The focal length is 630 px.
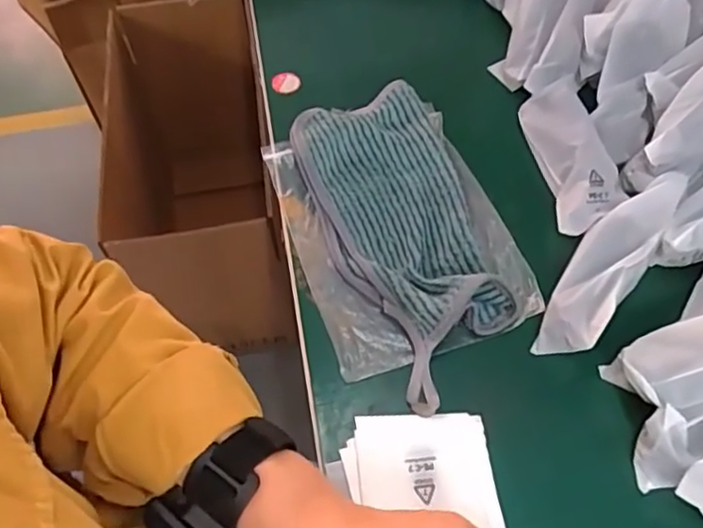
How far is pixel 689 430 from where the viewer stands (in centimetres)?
36.1

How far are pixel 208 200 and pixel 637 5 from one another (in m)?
1.10

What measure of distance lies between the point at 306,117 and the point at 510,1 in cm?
21.6

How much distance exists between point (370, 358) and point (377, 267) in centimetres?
6.2

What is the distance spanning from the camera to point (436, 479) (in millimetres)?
358

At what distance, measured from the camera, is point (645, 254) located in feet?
1.37

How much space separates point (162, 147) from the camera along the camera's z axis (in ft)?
4.55

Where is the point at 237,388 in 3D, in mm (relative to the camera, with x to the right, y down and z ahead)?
(-62, 68, 344)

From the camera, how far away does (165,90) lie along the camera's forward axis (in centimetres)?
130.5

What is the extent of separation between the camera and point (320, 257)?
0.45 meters

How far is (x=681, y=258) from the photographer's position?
428 mm

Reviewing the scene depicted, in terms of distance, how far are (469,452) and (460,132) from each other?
29.0 cm

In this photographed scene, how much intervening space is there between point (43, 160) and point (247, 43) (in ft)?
2.22

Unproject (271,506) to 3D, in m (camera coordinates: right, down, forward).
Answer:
(-0.037, 0.113, 0.293)

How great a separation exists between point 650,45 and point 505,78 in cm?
11.2

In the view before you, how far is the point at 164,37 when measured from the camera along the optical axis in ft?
4.01

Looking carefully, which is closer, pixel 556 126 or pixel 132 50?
pixel 556 126

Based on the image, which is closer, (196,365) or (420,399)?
(196,365)

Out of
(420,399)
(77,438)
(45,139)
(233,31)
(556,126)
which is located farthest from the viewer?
(45,139)

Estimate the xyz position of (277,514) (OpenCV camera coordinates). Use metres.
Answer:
(-0.034, 0.115, 0.290)

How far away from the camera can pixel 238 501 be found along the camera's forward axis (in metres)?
0.30

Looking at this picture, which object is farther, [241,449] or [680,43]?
[680,43]

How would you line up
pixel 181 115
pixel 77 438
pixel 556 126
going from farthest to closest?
1. pixel 181 115
2. pixel 556 126
3. pixel 77 438
